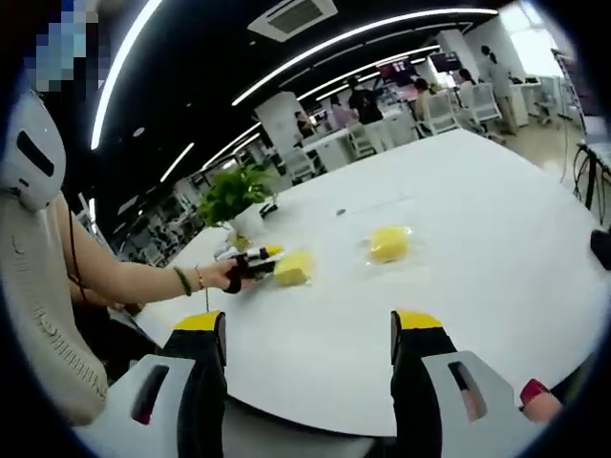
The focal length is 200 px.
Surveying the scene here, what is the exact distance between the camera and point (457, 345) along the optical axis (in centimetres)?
17.3

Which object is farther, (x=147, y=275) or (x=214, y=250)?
(x=214, y=250)

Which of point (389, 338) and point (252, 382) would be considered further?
point (252, 382)

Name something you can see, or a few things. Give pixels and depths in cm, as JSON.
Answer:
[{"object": "table", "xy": [458, 286], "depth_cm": 24.3}]

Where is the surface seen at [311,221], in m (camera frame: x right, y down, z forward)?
(0.016, -0.013, 0.734)

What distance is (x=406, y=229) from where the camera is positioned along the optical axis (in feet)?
1.40

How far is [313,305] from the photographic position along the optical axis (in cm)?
38.6

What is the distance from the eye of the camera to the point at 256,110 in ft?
16.04

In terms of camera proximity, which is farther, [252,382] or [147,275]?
[147,275]

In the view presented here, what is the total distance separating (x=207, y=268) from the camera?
43.2cm

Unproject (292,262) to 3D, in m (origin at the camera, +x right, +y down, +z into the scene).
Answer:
(-0.035, 0.090, 0.482)

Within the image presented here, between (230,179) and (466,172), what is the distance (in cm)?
88.8

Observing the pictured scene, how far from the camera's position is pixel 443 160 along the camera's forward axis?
0.60 meters

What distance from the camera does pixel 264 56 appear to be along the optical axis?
273.6cm

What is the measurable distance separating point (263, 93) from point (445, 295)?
6113 mm

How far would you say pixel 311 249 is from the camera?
22.47 inches

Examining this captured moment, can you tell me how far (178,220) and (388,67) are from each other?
6.00 meters

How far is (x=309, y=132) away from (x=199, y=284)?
5.65 meters
